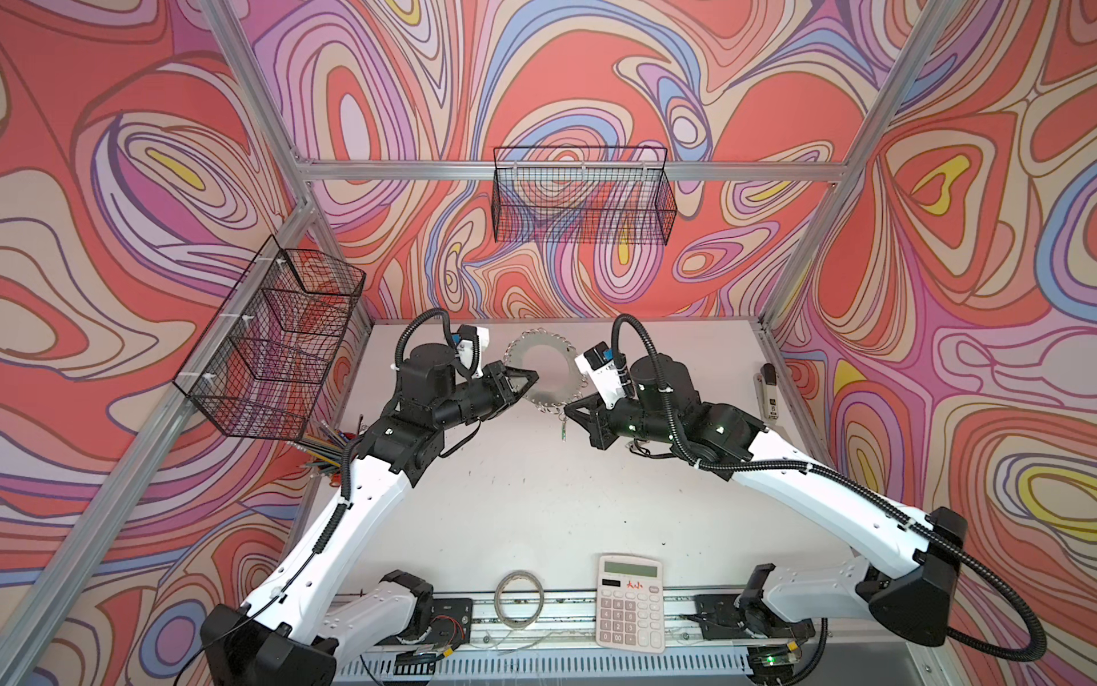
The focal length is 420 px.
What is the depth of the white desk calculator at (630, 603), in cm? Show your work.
Endpoints: (596, 603), (663, 603)
Physical span: about 12.0 cm
Span in the image = 663 - 596 = 67 px
Depth = focal length * physical span / span in the image = 420 * 12.0 / 67 = 75.2 cm
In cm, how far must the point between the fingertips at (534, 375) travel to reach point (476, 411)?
13.0
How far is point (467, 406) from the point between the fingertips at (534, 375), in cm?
14.5
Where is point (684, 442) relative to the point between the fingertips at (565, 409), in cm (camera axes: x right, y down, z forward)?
14.1, 2.1, -18.0
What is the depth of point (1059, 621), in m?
0.552
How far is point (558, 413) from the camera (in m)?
0.700
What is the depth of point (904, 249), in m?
0.792
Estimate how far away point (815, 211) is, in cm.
103.0
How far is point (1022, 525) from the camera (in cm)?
59.3
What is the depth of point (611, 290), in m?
1.214
